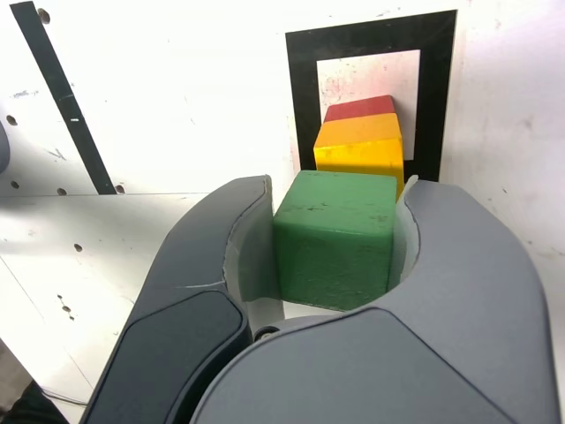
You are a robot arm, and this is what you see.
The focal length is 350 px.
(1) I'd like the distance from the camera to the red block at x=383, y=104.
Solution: 0.202 meters.
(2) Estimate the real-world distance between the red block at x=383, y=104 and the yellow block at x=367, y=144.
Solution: 0.063 meters.
